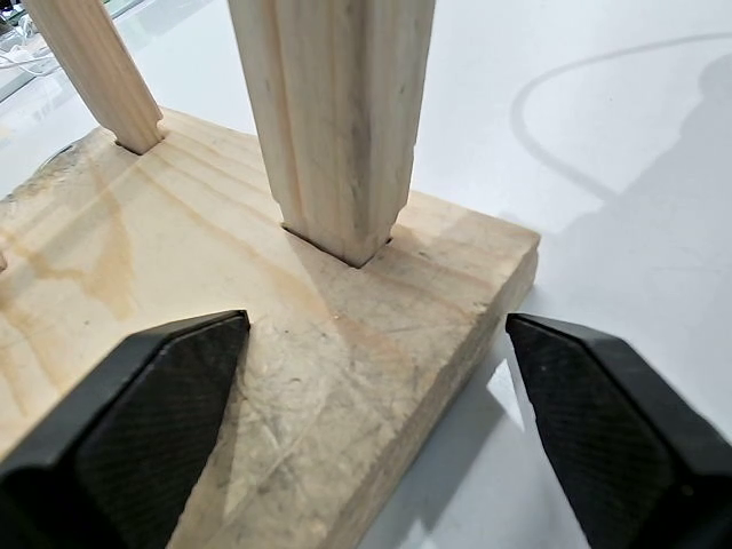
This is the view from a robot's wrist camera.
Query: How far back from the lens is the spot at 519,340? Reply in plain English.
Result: It's about 3.5 inches away.
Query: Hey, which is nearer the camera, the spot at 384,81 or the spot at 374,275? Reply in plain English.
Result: The spot at 384,81 is nearer the lens.
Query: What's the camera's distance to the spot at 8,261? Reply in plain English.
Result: About 5.9 inches.
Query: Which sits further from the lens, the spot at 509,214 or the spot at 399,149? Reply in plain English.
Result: The spot at 509,214 is deeper.
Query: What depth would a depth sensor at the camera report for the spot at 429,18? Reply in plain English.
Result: Approximately 2.7 inches.
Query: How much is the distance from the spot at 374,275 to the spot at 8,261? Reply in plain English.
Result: About 6.6 inches.
